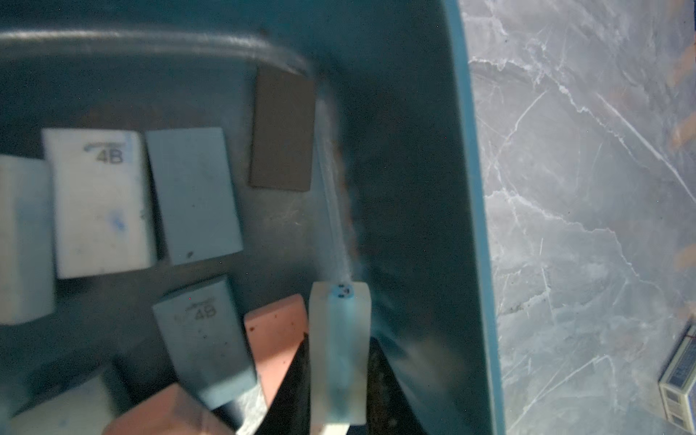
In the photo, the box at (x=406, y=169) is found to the right of the gripper.
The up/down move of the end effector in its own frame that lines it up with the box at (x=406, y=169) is 6.3 cm up.
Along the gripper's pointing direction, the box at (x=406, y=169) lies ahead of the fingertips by 1.8 cm.
